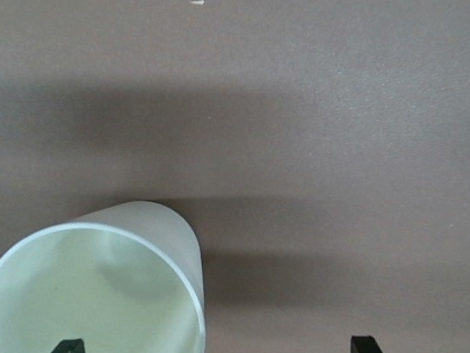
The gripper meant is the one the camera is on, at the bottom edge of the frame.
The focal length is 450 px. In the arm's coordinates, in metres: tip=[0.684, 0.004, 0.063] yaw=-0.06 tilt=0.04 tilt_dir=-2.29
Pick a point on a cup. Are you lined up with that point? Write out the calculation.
Cup: pixel (109, 278)
Where the gripper would land: (228, 281)
Offset right in the image ≈ -0.060 m
Offset up in the image ≈ 0.002 m
Image right, in the arm's axes = (cos(yaw), sin(yaw)) = (cos(-0.06), sin(-0.06)) = (0.998, -0.060)
Image up, in the arm's axes = (-sin(yaw), cos(yaw)) = (0.060, 0.998)
Move = offset right × image right + offset up × image up = -0.060 × (0.998, -0.060) + 0.002 × (0.060, 0.998) = (-0.060, 0.006) m
New position = tip + move = (0.684, 0.004) + (-0.060, 0.006) = (0.624, 0.010) m
Distance to move = √((-0.060)² + 0.006²) = 0.060 m
Lined up (within 0.02 m)? 0.060 ≥ 0.02, so no
